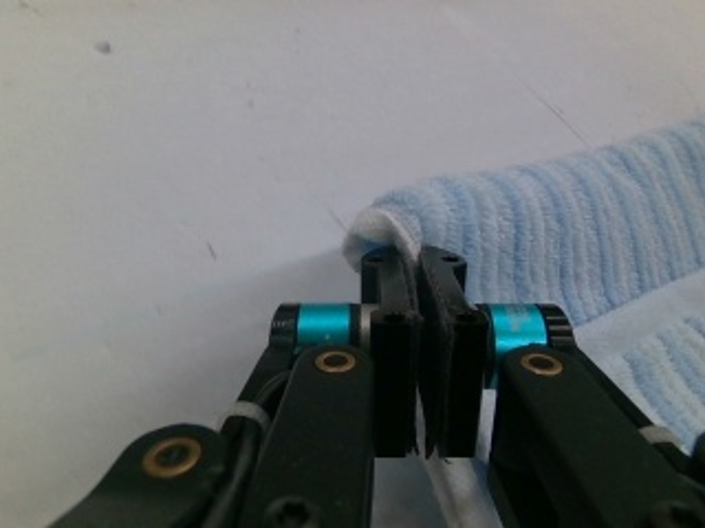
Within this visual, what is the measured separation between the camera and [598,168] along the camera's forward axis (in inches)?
7.01

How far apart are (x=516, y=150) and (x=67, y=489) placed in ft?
0.65

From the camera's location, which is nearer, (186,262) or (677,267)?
(186,262)

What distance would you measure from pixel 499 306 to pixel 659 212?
138 millimetres

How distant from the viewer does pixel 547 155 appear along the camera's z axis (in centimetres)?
21.5

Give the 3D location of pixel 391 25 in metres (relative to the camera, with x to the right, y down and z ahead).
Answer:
(0.020, -0.125, 0.248)

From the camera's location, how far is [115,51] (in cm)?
18.1

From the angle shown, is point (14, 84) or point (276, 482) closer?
point (276, 482)

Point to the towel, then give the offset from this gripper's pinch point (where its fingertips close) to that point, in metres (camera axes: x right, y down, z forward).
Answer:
(609, 221), offset (0.080, -0.022, 0.058)

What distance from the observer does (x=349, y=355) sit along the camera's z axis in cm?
7.3

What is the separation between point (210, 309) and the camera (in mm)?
130

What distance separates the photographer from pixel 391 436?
81mm

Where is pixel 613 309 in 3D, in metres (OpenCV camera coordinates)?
(0.093, 0.016, 0.168)

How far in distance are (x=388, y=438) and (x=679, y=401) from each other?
0.12 meters

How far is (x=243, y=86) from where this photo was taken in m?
0.19

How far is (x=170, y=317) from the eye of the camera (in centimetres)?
12.5

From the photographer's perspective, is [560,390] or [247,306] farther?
[247,306]
